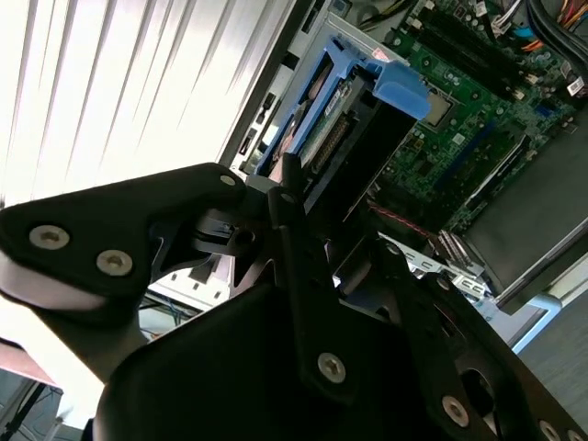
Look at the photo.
- Compute the depth of the spot at <465, 177> in camera coordinates.
(A) 44 cm (B) 28 cm
- A
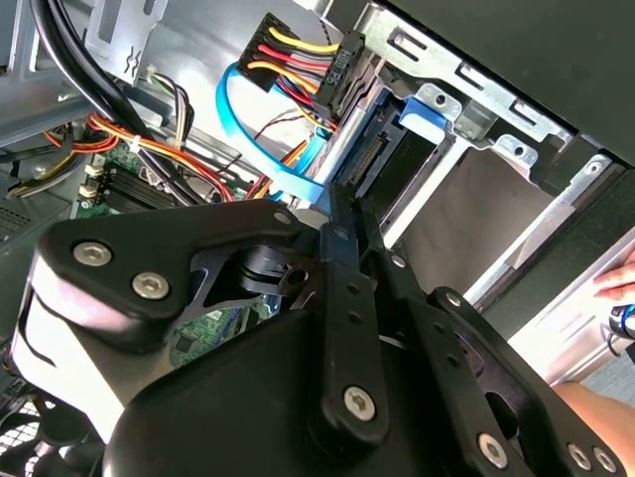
- Compute the depth of the disk at <389, 164> in camera coordinates.
(A) 10 cm (B) 7 cm (C) 16 cm (D) 24 cm
- C
